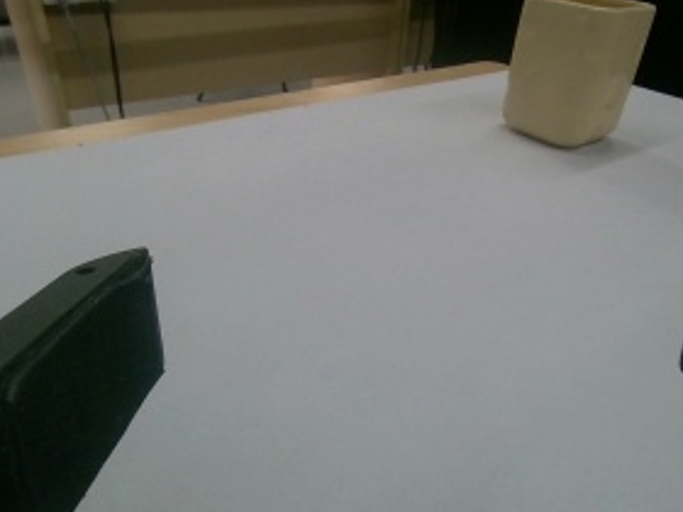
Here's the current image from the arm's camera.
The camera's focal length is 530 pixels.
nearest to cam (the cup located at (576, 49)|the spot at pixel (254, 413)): The spot at pixel (254, 413).
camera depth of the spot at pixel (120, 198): 34 cm.
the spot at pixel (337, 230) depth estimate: 32 cm.
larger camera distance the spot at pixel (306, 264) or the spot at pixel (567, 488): The spot at pixel (306, 264).
